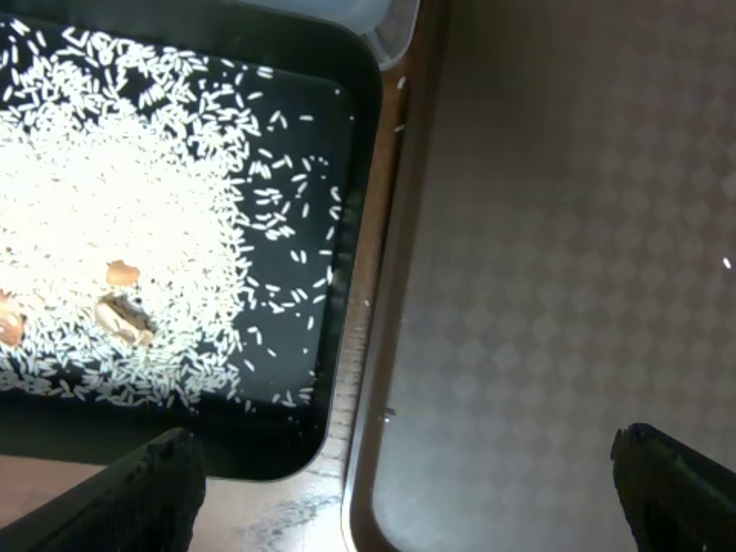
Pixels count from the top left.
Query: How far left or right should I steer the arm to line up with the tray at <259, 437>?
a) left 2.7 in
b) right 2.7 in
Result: a)
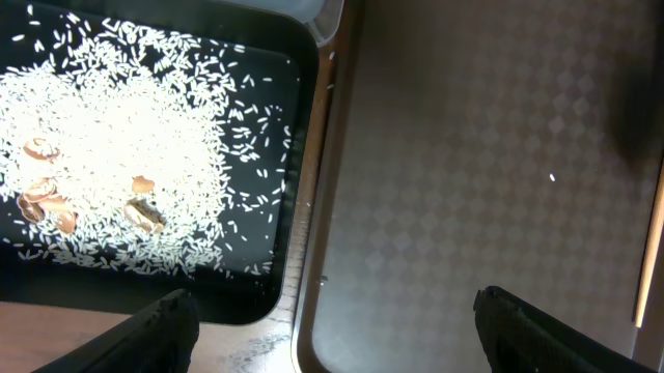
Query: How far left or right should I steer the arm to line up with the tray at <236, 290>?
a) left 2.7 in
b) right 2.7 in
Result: a)
